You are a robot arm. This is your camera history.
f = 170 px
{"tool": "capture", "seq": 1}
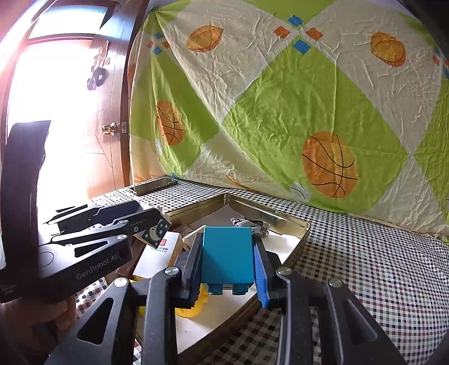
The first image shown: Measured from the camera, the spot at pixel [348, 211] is 14.8 inches away.
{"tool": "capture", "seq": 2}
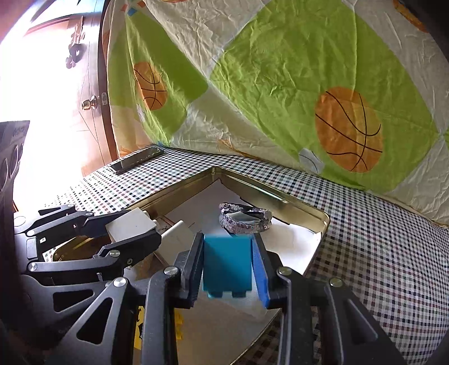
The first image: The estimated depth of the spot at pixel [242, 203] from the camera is 14.2 inches.
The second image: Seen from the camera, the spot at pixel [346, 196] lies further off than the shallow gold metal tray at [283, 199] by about 2.8 inches.
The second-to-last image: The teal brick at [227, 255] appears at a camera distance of 4.0 inches.
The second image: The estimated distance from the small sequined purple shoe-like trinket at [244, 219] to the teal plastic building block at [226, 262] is 3.7 inches.
